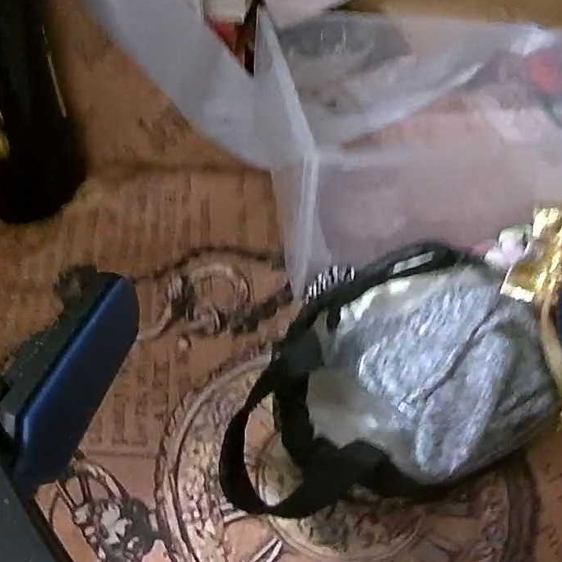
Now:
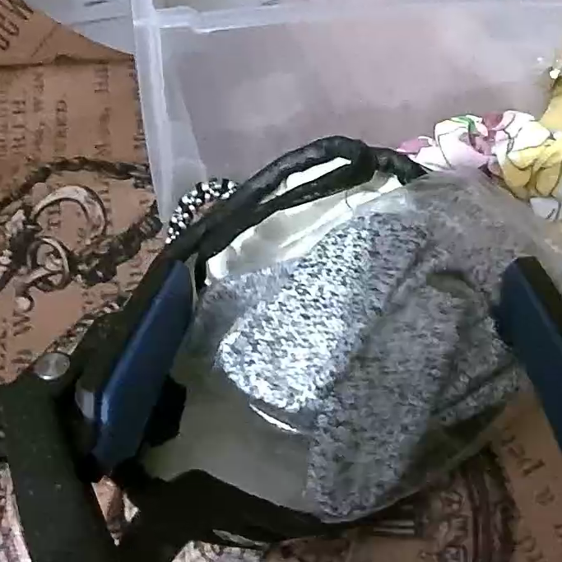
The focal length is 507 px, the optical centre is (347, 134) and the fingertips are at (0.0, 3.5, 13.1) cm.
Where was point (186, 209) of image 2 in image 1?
[320, 283]
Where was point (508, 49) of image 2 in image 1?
[561, 174]
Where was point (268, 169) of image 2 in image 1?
[381, 260]
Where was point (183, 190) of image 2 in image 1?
[316, 271]
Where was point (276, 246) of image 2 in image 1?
[390, 304]
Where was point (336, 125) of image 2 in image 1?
[428, 233]
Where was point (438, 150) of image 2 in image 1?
[500, 251]
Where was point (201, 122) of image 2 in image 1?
[334, 227]
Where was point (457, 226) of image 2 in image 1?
[510, 300]
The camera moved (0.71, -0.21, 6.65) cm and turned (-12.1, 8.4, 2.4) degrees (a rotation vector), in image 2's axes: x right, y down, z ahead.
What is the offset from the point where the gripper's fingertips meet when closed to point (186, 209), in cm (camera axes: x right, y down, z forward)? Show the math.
In image 1: (320, 283)
Lens distortion: too large to triangulate
Estimated depth ≈ 15.0 cm
Right of the camera ≈ -5.0 cm
Down from the camera ≈ 2.3 cm
Offset = (right, down, depth) - fingertips = (-5.0, 2.3, 15.0) - (0.0, 3.5, 13.1) = (-5.0, -1.2, 1.9) cm
Between the fingers? no
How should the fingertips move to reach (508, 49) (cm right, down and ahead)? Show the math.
In image 1: (561, 174)
Lens distortion: too large to triangulate
Estimated depth ≈ 17.4 cm
Right of the camera ≈ 5.8 cm
Down from the camera ≈ -3.1 cm
Offset = (right, down, depth) - fingertips = (5.8, -3.1, 17.4) - (0.0, 3.5, 13.1) = (5.8, -6.6, 4.3) cm
Between the fingers? no
